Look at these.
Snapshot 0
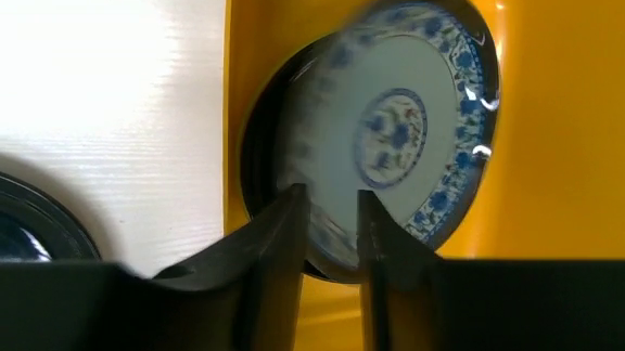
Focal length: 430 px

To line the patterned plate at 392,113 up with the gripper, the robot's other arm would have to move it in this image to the left.
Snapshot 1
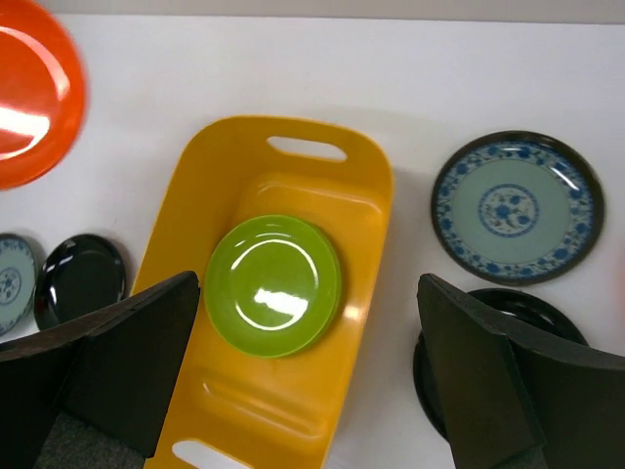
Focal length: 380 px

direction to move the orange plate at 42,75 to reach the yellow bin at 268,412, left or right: right
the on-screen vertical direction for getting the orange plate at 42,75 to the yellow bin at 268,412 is down
